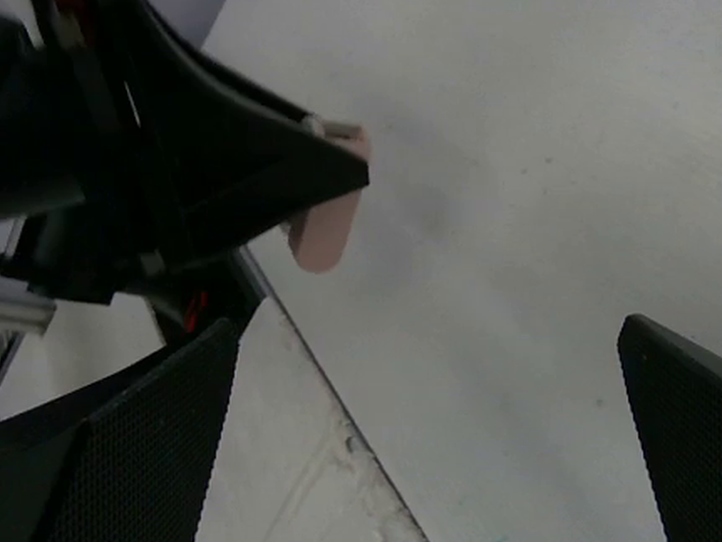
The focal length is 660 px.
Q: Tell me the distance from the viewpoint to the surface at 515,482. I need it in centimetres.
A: 30.0 centimetres
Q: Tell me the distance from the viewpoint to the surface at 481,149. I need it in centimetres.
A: 36.4 centimetres
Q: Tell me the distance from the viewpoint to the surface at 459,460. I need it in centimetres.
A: 32.7 centimetres
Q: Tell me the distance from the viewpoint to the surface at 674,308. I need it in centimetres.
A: 26.0 centimetres
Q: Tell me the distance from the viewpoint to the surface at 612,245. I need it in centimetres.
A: 28.8 centimetres
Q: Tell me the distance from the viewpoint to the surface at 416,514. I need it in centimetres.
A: 34.0 centimetres
